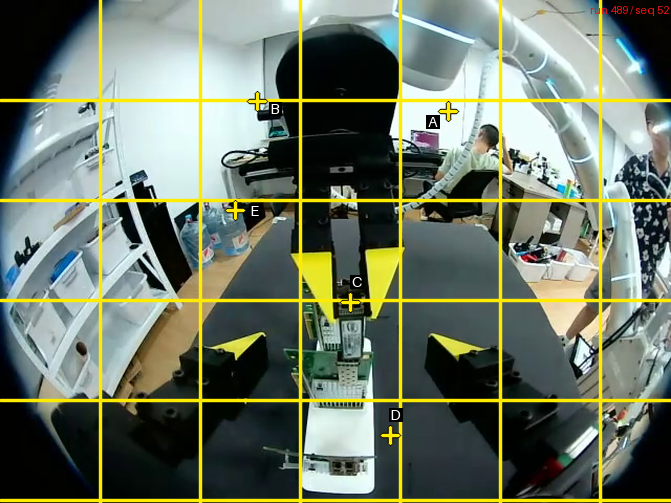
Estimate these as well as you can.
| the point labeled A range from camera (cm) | 225.5 |
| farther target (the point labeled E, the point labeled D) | point labeled E |
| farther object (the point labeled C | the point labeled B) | point labeled B |
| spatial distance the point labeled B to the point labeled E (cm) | 213.1 |
